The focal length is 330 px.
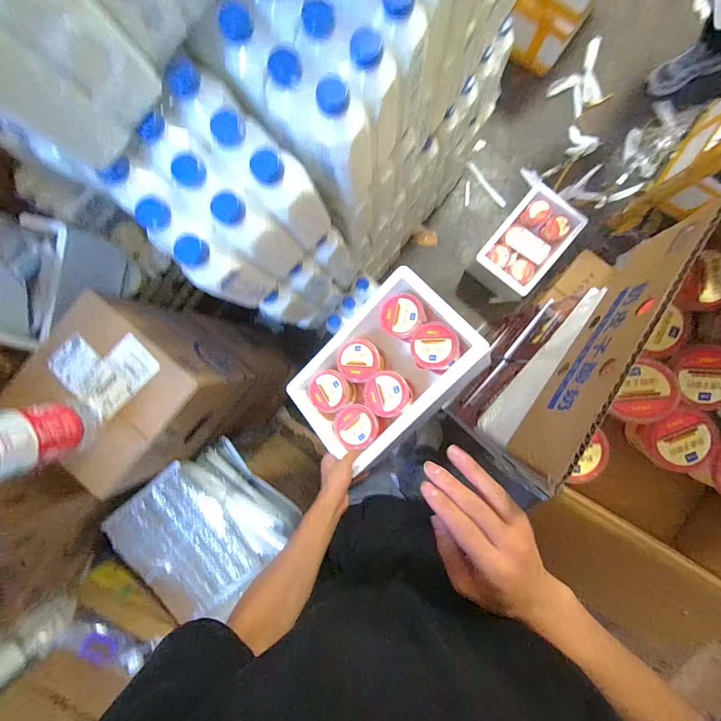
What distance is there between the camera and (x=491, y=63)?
0.777 metres

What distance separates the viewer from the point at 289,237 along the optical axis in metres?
0.510

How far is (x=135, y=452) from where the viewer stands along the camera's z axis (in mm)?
560

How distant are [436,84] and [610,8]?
1.246 meters

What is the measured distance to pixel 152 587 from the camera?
2.425ft

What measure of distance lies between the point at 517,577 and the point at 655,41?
1.879 m

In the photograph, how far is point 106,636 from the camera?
0.781m

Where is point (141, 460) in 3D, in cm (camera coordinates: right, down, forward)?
(-39.1, 17.9, 58.3)

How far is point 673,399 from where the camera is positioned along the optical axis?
0.414m

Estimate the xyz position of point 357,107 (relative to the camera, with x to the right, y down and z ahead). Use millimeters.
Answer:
(-4, -313, 404)

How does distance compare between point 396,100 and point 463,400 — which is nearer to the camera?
point 396,100

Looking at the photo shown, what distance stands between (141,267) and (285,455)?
0.747 meters

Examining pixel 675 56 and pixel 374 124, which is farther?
pixel 675 56

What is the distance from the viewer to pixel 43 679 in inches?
26.98

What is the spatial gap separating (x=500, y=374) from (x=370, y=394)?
0.405m

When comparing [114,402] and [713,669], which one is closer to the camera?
[114,402]

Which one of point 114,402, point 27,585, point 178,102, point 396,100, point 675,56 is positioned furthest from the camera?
point 675,56

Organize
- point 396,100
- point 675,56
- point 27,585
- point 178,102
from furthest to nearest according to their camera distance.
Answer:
point 675,56
point 27,585
point 396,100
point 178,102

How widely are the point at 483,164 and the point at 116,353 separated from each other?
142.3cm

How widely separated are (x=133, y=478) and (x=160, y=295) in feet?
1.654

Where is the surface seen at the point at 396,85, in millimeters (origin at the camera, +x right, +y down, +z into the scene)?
(49, -376, 446)

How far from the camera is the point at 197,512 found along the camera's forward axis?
0.718 meters

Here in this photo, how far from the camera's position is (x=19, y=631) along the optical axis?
0.753 m
